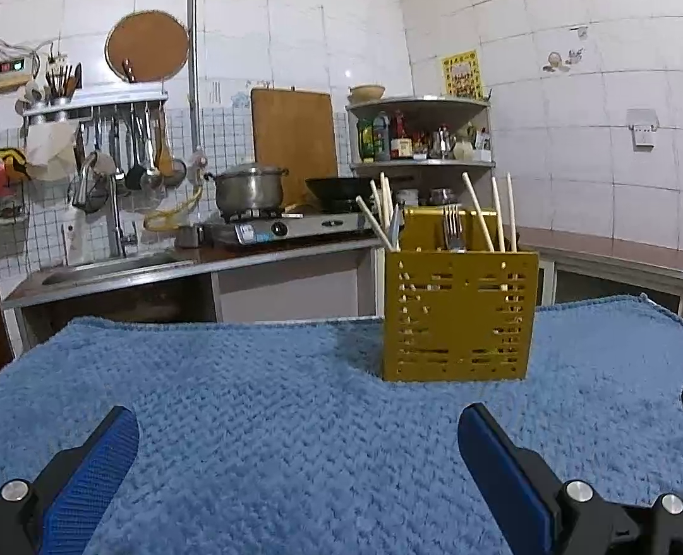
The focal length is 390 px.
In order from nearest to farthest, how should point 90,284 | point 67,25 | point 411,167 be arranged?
point 90,284 < point 67,25 < point 411,167

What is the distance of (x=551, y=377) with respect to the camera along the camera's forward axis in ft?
1.19

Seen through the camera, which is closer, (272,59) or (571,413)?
(571,413)

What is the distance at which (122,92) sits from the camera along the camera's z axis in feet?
4.07

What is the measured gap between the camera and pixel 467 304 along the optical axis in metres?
0.35

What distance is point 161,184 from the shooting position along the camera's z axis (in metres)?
1.41

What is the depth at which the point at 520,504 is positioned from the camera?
6.8 centimetres

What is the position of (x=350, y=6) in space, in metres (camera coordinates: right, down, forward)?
(0.104, -1.566, 1.869)

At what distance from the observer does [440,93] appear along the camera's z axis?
204.7 cm

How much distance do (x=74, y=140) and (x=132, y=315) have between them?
72.2cm

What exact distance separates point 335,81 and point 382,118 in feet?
1.03

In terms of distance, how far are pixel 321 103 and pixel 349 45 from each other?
0.45 meters

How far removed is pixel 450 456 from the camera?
0.26m

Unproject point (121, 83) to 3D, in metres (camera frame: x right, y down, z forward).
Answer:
(-0.867, -0.816, 1.272)

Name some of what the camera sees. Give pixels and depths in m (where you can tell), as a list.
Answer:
- mustard-yellow slotted utensil holder (459, 315): 0.358 m
- sink (107, 271)
- blue knitted cloth (284, 454): 0.264 m
- steel pot (249, 189): 1.294 m

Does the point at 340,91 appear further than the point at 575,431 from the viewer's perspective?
Yes

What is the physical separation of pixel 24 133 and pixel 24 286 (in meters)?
0.65

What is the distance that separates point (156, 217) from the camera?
4.624 ft
